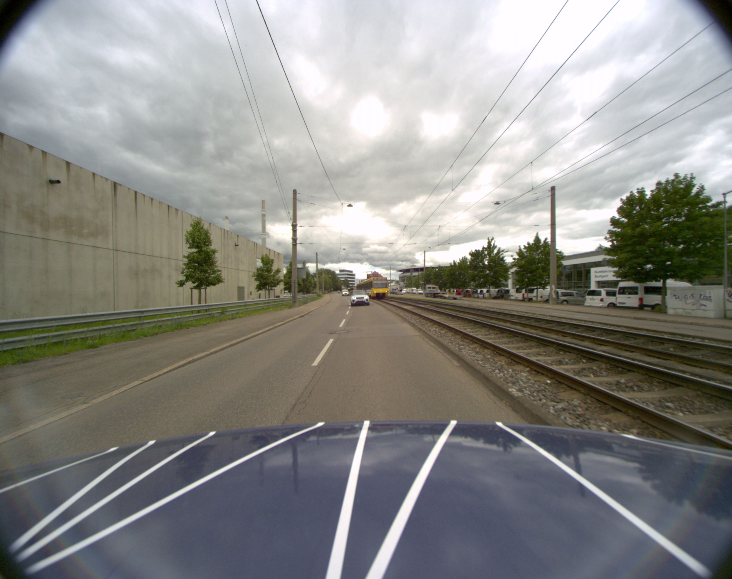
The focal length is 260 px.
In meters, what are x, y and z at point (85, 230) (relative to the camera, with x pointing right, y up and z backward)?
(-13.46, 2.94, -12.30)

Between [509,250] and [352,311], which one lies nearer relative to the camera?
[352,311]

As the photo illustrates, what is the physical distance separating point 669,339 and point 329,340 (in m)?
10.1

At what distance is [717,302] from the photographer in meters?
12.8

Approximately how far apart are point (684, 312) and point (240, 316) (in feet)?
81.9

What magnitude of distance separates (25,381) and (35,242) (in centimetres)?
940

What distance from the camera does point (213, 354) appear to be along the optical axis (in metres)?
7.18

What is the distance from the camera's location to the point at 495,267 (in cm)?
3955

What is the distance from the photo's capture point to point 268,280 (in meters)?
25.4

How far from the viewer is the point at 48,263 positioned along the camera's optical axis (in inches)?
425

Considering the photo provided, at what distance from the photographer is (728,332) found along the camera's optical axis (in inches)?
385

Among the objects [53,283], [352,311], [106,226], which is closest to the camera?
[53,283]

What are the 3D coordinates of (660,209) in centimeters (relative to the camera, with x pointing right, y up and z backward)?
(1960, 555, -1721)

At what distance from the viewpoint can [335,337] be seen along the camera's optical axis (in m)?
9.63

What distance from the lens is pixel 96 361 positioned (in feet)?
20.6

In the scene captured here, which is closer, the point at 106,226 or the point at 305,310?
the point at 106,226

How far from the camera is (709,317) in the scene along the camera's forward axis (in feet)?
42.3

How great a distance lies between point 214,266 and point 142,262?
150 inches

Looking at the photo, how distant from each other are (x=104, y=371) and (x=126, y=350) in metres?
2.01

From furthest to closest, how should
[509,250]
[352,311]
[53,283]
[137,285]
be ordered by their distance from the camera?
[509,250]
[352,311]
[137,285]
[53,283]

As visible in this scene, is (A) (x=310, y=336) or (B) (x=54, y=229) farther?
(B) (x=54, y=229)

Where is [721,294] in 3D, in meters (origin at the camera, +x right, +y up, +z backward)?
(17.56, -0.11, -12.73)

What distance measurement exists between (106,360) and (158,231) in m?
13.6
